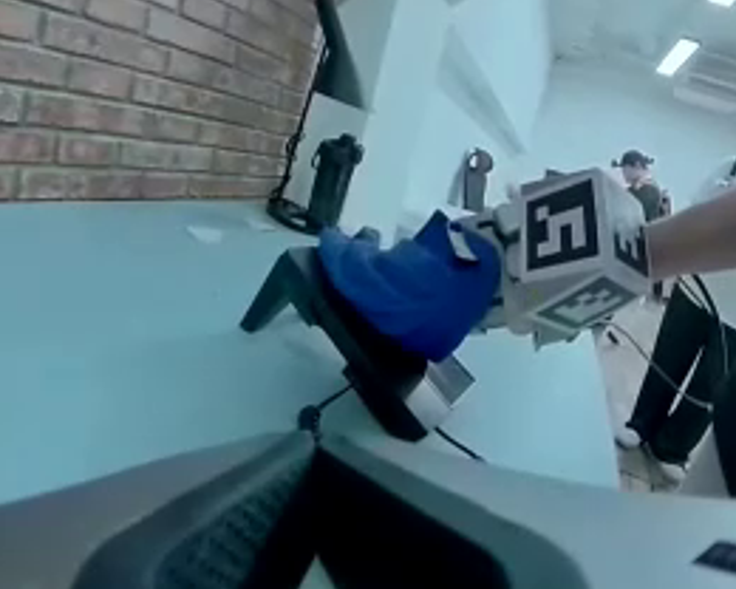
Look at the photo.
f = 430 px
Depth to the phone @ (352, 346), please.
345 mm
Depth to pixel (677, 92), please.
4563 mm
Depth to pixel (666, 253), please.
275 mm
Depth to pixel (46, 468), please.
192 mm
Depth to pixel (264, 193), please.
1051 mm
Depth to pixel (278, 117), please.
978 mm
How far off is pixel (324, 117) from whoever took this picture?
860 mm
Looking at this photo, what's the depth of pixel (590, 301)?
261 mm
